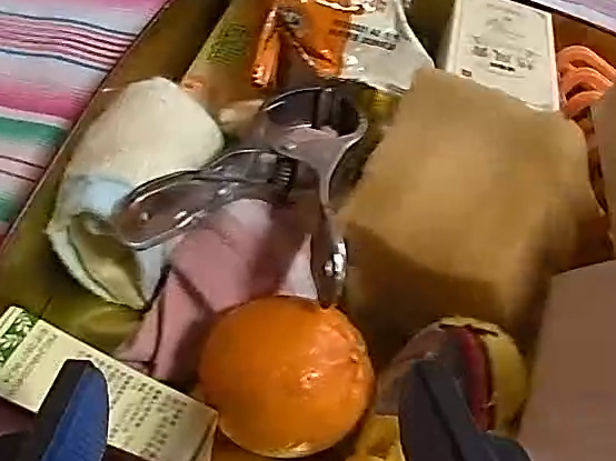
Prompt: Image-space vertical direction needed to move the orange located at x=285, y=379 onto the tan sponge block located at x=457, y=218: up or down?
Response: up

Prompt: Which way must the rolled towel located at x=121, y=184 move to reach the orange located at x=285, y=379, left or right?
Response: right

Prompt: In the image, does the orange located at x=285, y=379 appear up or down from the rolled towel located at x=121, y=184?
Response: down

Prompt: Pick the rolled towel located at x=121, y=184 as your reference: is the tan sponge block located at x=457, y=218 to the left or to the right in the frame?
Response: right

Prompt: With the gripper fingers opening to 1.9 cm, is the orange located at x=285, y=379 narrow enough to fit between them?
Response: no

